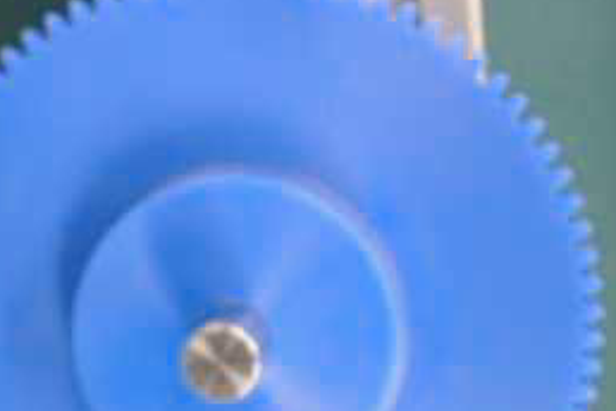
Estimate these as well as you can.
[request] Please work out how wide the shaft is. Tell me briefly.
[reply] Probably around 1.2 centimeters.
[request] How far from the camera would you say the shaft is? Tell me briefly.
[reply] Close to 23.7 centimeters.
